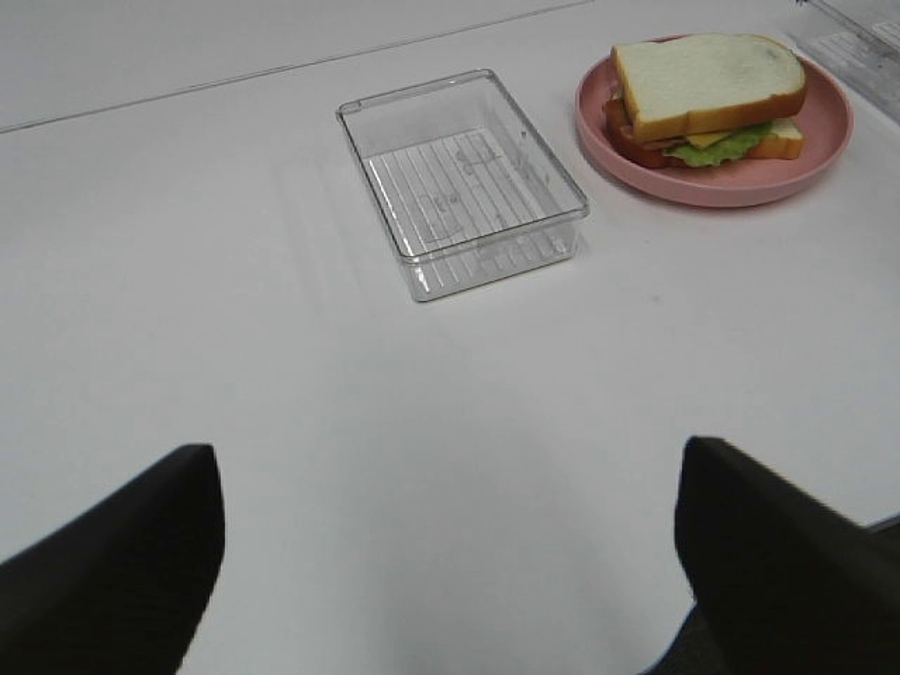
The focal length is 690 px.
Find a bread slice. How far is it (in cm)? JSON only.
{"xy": [701, 83], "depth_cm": 52.1}
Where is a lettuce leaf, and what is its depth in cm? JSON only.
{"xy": [729, 148], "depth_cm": 52.5}
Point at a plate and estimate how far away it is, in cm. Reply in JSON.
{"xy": [748, 182], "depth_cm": 52.8}
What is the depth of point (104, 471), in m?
0.404
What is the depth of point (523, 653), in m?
0.328
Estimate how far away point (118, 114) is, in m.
0.649
